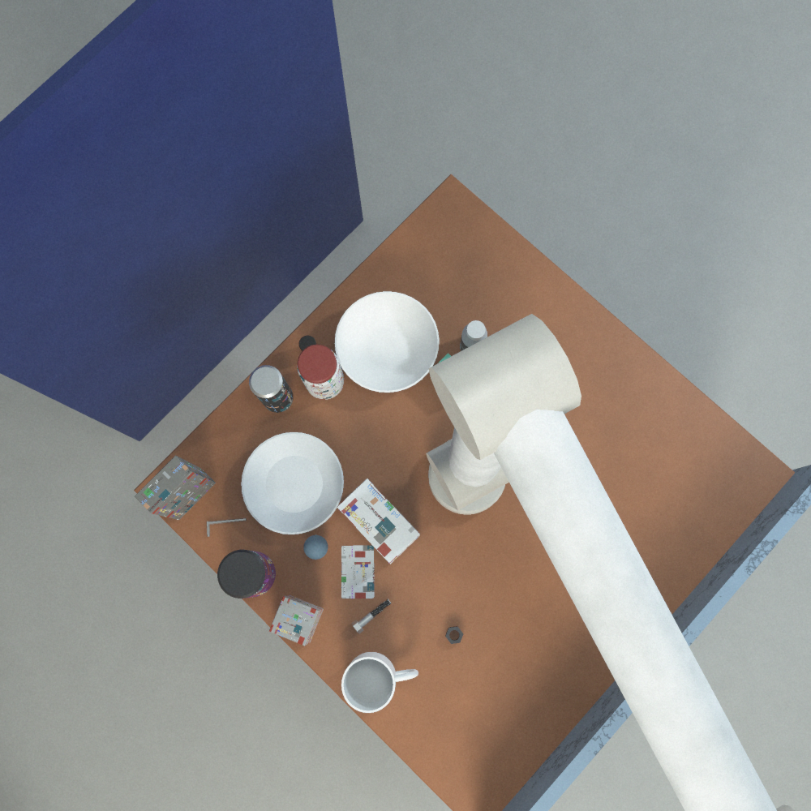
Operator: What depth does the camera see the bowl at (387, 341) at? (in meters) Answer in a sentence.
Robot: It's roughly 1.51 meters from the lens.
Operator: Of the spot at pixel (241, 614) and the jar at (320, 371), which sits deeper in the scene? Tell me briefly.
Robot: The spot at pixel (241, 614), by depth.
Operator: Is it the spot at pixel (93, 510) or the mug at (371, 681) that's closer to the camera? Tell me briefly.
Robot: Going with the mug at (371, 681).
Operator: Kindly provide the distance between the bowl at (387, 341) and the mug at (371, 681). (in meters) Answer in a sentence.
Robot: That's roughly 0.57 meters.
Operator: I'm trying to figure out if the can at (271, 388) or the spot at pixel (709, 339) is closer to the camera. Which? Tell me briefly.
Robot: The can at (271, 388), I think.
